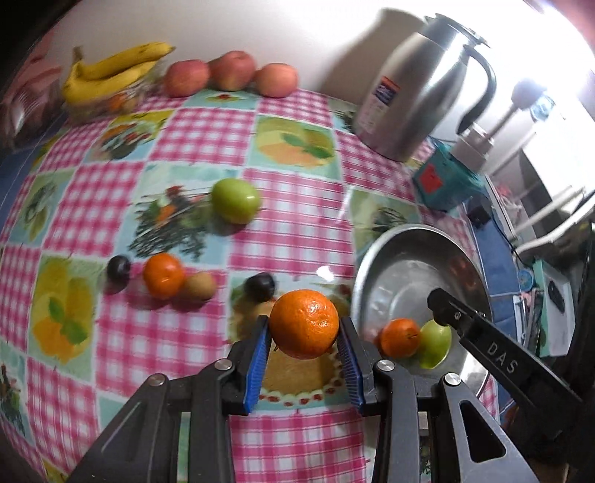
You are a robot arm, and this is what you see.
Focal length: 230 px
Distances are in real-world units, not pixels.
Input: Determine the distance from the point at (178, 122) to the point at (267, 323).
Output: approx. 0.295 meters
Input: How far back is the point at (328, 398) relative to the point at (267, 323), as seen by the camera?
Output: approx. 0.064 meters
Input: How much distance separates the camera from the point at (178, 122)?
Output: approx. 0.235 meters
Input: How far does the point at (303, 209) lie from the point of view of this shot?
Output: approx. 0.235 meters
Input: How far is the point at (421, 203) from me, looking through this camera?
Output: approx. 0.300 meters
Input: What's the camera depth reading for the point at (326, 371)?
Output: approx. 0.180 meters
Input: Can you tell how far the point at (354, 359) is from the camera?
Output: approx. 0.079 meters
